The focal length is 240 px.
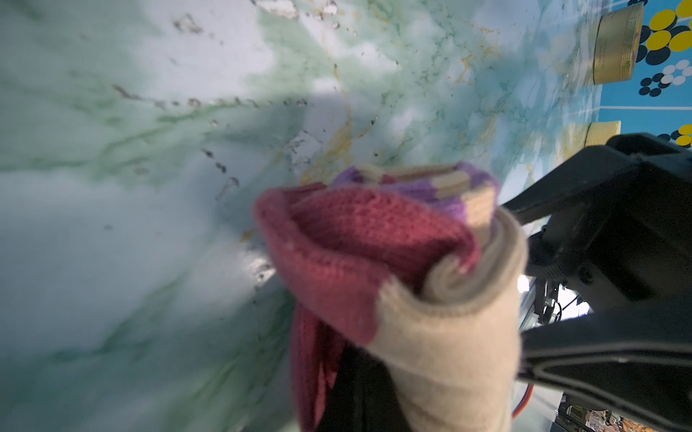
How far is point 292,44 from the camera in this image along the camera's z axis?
69 mm

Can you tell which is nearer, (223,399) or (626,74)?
(223,399)

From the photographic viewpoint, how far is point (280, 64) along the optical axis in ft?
0.222

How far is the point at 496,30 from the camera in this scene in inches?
5.84

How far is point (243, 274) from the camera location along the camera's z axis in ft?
0.225

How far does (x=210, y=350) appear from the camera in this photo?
65mm

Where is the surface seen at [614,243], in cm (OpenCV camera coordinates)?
(11.8, 1.9, 11.2)

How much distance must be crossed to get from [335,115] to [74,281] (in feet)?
0.235

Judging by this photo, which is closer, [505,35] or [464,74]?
[464,74]

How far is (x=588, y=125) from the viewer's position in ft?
1.329

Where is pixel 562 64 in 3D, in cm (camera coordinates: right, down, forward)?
(21.3, -13.3, 25.5)

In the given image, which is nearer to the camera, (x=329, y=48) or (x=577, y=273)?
(x=329, y=48)

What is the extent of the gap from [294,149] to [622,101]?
2.235 ft

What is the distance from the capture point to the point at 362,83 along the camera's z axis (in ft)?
0.286

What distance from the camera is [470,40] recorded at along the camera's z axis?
5.12 inches

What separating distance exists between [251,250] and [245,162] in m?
0.023

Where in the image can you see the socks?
[431, 299]

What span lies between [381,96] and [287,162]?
0.151ft
